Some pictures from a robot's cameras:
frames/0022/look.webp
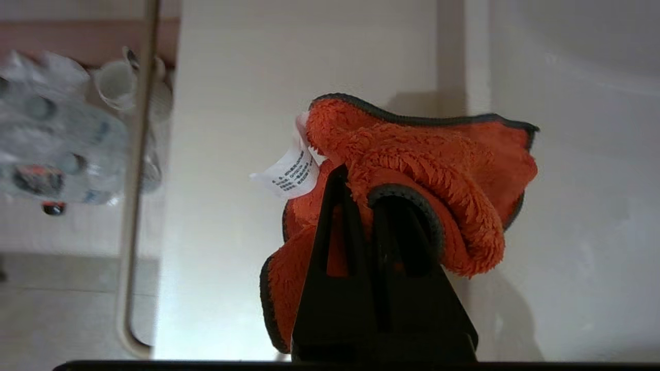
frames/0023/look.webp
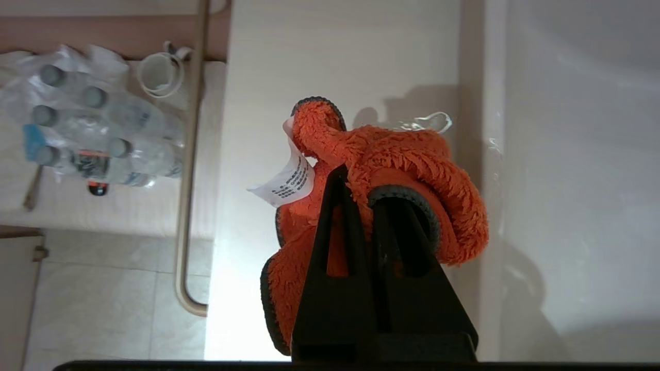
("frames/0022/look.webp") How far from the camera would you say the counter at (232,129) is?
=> 27.0cm
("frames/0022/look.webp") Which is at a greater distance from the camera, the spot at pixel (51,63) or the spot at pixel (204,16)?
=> the spot at pixel (51,63)
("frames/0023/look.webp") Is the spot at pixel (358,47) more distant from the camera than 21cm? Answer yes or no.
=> yes
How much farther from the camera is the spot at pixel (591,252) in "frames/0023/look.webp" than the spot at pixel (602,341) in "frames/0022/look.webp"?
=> 4.2cm
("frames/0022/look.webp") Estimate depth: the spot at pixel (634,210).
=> 28.7cm
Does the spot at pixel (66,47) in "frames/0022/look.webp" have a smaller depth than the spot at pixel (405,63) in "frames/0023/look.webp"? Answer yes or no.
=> no
